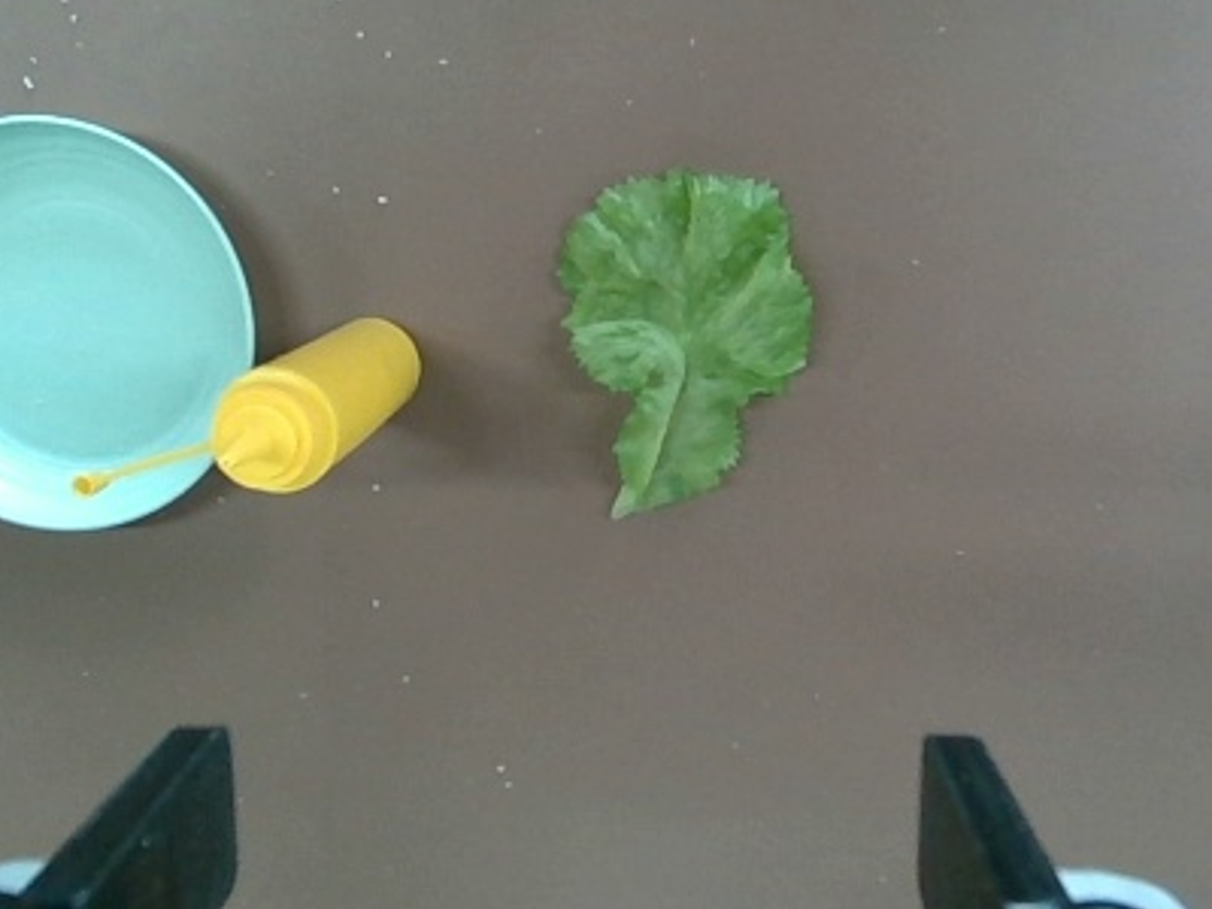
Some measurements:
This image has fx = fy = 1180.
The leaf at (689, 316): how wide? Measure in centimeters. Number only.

11.0

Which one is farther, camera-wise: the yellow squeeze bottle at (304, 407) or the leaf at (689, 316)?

leaf

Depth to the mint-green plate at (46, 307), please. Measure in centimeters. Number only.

57.2

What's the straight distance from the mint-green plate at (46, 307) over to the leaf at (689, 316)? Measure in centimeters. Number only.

31.5

